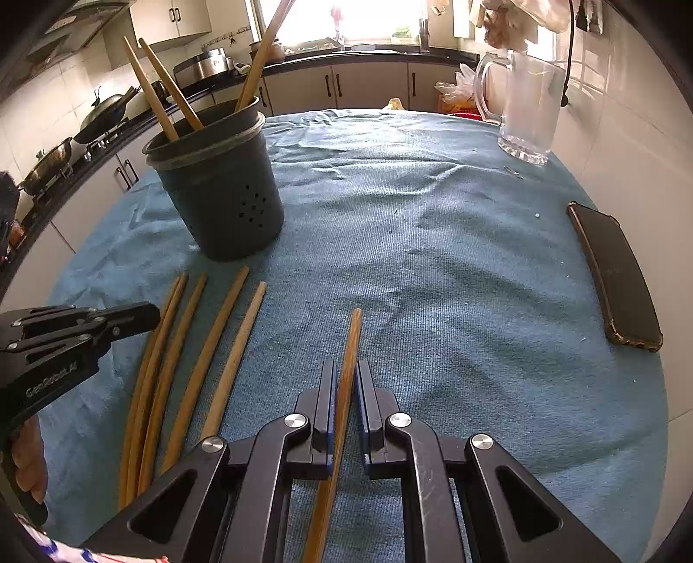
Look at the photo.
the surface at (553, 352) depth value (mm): 118
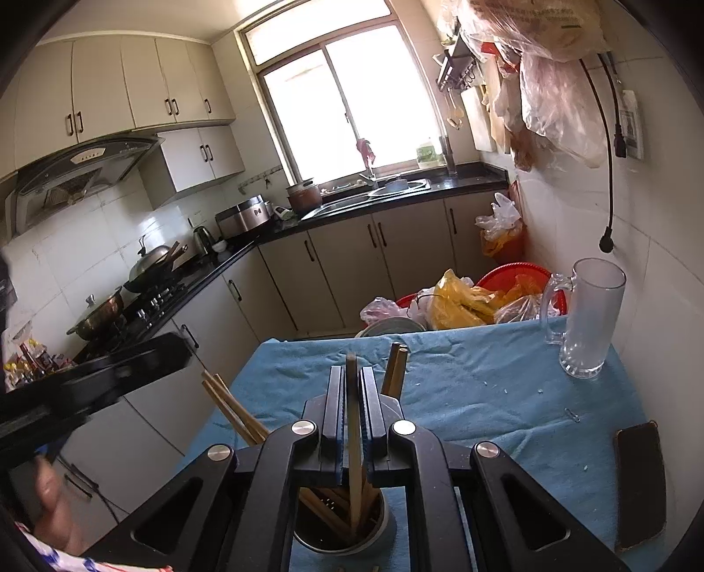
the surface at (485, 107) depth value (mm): 908
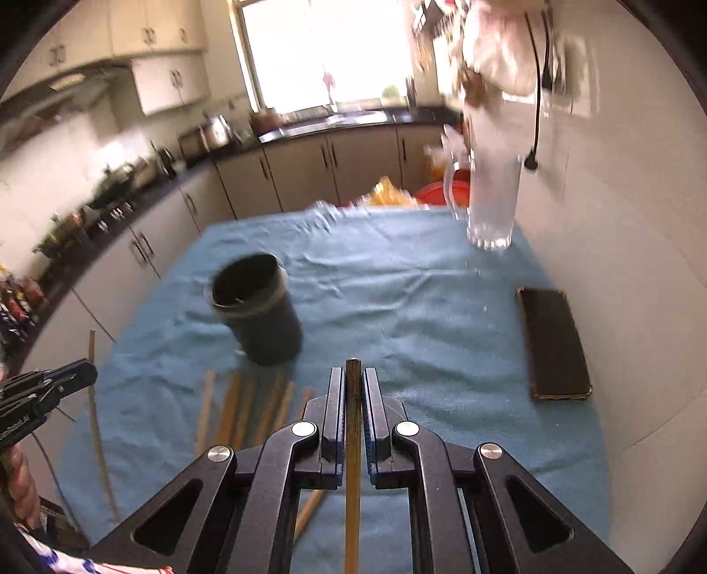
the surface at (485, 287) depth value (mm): 331
